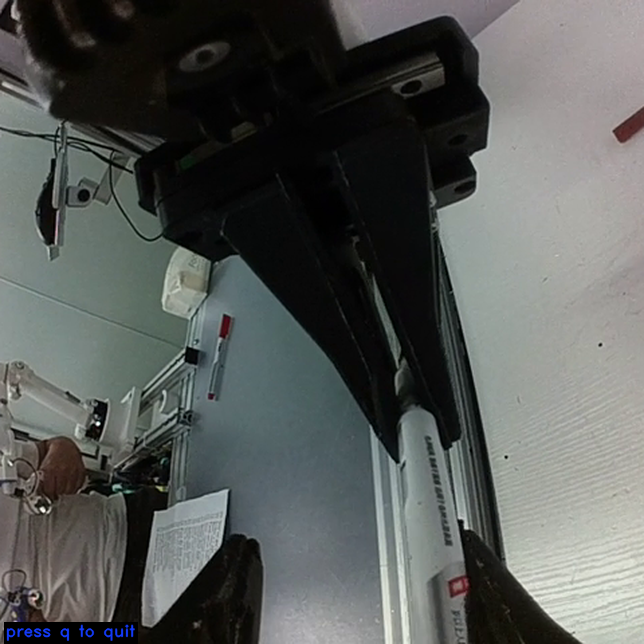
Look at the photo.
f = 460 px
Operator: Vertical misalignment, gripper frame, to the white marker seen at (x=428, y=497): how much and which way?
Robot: It's 18 mm up.
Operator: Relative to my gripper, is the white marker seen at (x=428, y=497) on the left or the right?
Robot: The white marker seen at (x=428, y=497)? right.
